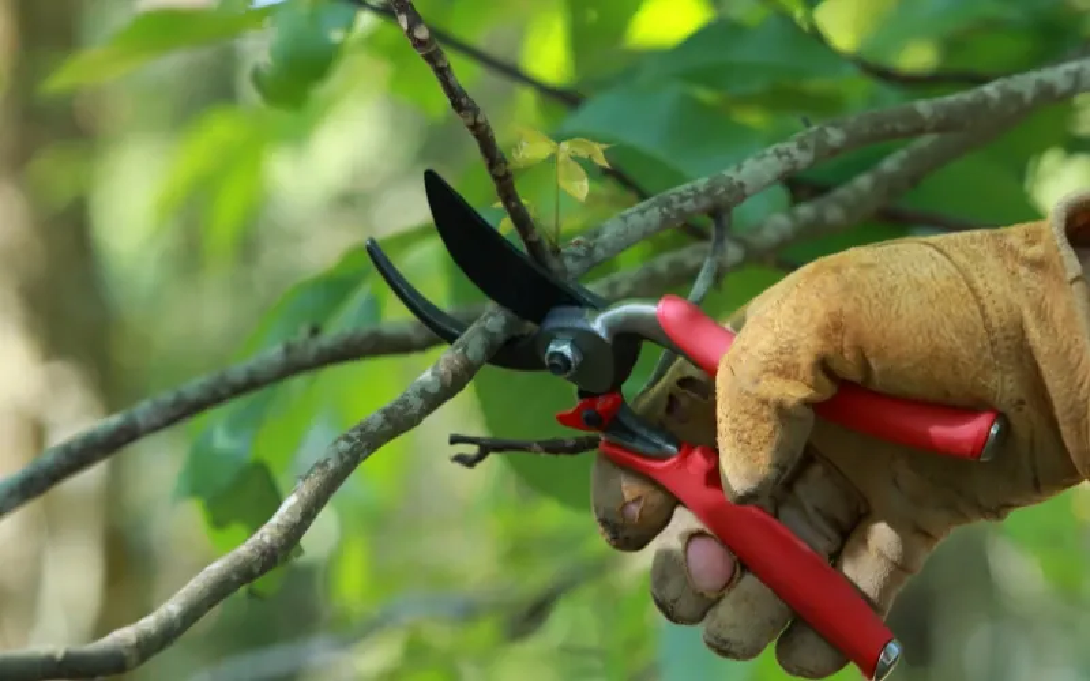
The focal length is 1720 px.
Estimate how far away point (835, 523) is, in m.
0.56
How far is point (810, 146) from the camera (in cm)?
63.2
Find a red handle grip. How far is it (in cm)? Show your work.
Location: (849, 395)
Endpoints: (658, 322), (991, 450)
Span in the image = √((991 - 658)² + (450 - 322)²) = 357 px
True span ≈ 10.8 cm
Distance = focal length · true span / span in the image = 1720 · 10.8 / 357 = 52.0 cm
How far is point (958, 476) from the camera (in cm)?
54.3
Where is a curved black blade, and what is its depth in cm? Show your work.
Location: (497, 259)
Endpoints: (424, 187), (602, 308)
Span in the image = √((602 - 424)² + (308 - 187)²) = 215 px
True span ≈ 6.8 cm
Distance = focal length · true span / span in the image = 1720 · 6.8 / 215 = 54.4 cm
